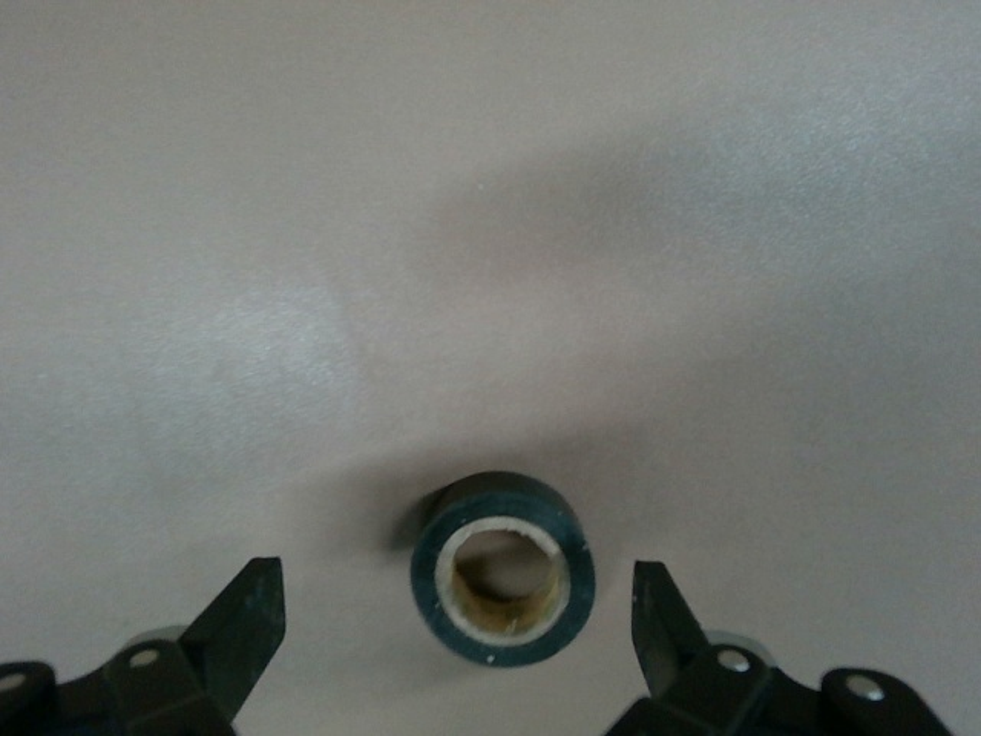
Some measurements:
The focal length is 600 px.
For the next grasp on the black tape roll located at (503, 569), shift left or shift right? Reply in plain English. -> From what I can see, right.
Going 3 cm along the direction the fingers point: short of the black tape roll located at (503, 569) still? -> No.
